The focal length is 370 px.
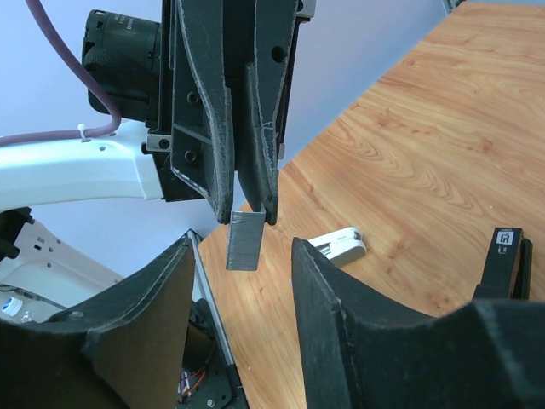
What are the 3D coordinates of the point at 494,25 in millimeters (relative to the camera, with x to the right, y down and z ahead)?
(365, -297, 630)

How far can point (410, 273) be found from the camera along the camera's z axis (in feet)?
1.531

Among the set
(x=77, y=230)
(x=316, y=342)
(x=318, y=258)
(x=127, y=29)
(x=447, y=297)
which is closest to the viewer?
(x=316, y=342)

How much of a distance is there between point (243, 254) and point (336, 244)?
1.316 ft

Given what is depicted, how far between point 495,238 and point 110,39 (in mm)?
400

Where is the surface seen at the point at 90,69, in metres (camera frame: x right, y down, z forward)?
(-0.125, -0.093, 0.239)

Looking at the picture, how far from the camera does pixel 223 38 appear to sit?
160 mm

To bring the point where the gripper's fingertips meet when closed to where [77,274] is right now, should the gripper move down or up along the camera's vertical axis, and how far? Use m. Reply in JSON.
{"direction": "down", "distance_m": 0.064}

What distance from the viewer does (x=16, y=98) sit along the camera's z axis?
0.565m

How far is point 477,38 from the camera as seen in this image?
63.4 centimetres

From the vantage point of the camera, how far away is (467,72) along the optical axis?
60.3 centimetres

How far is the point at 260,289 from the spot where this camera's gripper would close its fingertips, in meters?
0.465

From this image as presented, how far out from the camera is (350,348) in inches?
2.42

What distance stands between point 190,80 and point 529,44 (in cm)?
59.3

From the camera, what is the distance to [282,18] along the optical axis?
0.168 meters

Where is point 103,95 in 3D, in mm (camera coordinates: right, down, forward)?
(-123, -79, 255)

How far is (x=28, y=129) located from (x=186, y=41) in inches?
23.03

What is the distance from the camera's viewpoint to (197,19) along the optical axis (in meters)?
0.156

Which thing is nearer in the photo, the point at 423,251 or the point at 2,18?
the point at 423,251

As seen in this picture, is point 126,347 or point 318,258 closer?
point 126,347

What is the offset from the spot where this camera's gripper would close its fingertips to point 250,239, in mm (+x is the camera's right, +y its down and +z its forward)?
(10, -4, -14)

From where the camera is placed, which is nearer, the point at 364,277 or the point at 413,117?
the point at 364,277

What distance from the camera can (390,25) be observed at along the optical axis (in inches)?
28.96

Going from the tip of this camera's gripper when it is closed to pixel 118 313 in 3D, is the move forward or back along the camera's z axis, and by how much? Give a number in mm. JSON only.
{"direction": "back", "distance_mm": 77}

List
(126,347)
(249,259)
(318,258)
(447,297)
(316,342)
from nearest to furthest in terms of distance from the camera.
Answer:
(126,347)
(316,342)
(318,258)
(249,259)
(447,297)

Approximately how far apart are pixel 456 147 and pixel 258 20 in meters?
0.452

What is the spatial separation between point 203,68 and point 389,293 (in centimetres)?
39.7
